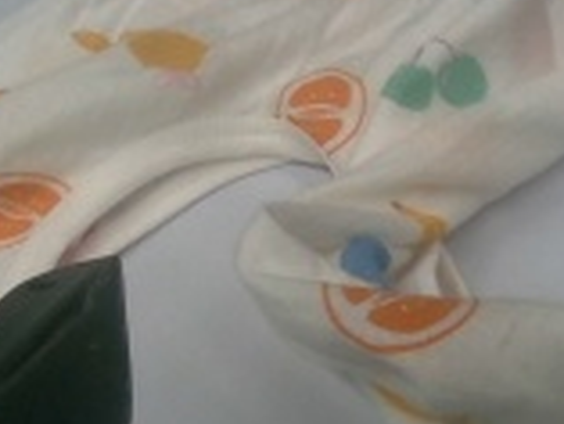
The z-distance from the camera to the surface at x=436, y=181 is 0.20 meters.
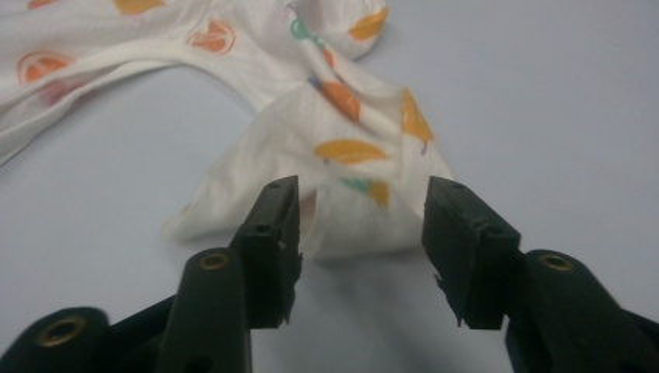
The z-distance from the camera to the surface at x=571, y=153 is 0.18 meters.
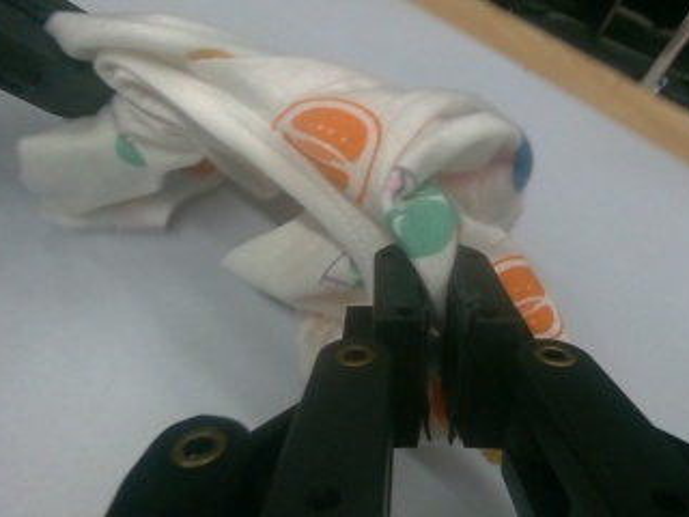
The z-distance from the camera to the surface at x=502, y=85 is 0.29 meters.
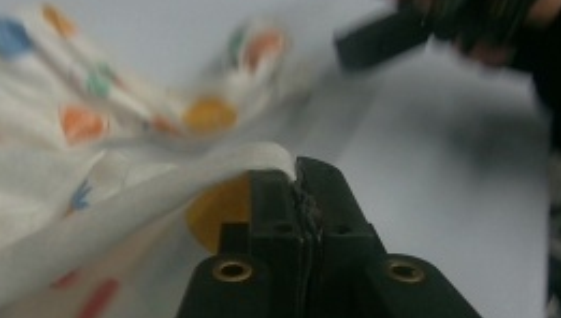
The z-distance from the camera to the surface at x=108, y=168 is 0.22 meters.
